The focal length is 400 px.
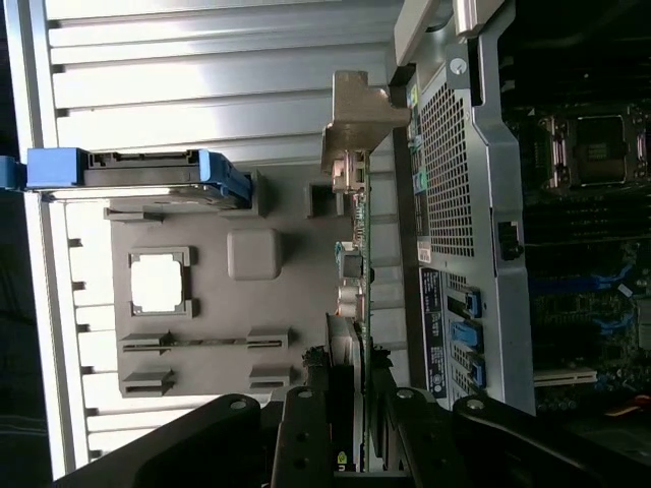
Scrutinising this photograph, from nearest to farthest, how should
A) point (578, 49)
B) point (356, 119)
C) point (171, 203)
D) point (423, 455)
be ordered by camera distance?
1. point (423, 455)
2. point (356, 119)
3. point (171, 203)
4. point (578, 49)

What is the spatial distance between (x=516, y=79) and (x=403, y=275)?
19.6 centimetres

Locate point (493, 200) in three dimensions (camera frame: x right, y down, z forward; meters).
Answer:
(0.086, -0.024, 0.202)

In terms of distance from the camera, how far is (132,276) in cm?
34.7

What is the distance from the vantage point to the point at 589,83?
0.348 m

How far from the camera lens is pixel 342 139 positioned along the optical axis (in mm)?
137

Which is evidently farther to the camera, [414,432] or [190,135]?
[190,135]

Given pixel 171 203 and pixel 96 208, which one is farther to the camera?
pixel 96 208

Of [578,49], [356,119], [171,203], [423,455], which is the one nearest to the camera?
[423,455]

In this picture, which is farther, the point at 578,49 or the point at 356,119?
the point at 578,49

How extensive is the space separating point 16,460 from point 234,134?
1431 millimetres

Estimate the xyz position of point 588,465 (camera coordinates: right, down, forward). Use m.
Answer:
(0.050, 0.041, 0.075)

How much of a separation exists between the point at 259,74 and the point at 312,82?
49 mm

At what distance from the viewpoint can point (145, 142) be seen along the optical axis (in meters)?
0.368

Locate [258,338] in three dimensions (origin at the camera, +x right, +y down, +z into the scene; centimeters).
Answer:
(-5.6, 7.6, 34.3)

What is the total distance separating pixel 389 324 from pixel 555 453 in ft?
0.969

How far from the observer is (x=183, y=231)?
1.188 feet

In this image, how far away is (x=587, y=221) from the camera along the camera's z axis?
35.2 centimetres

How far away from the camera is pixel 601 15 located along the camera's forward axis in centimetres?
30.4

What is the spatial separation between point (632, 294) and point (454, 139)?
0.826 feet

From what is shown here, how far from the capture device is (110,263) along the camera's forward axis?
368mm

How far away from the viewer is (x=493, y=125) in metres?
0.213

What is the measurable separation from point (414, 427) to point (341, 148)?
0.097 meters
